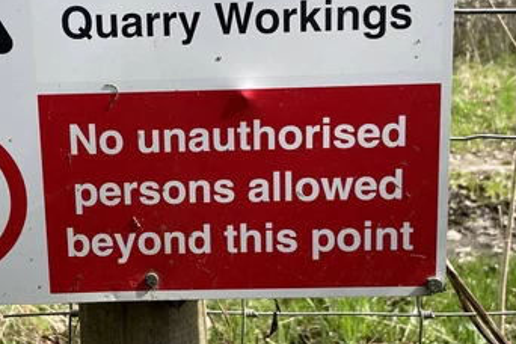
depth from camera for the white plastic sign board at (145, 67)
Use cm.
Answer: 72.1 centimetres
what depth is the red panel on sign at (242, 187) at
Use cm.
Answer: 73.6 centimetres
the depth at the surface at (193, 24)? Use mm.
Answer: 718 millimetres
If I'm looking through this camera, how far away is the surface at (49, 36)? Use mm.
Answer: 720 millimetres
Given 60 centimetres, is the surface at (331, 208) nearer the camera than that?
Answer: No
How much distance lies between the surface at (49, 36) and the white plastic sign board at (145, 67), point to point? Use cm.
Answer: 7.3 centimetres
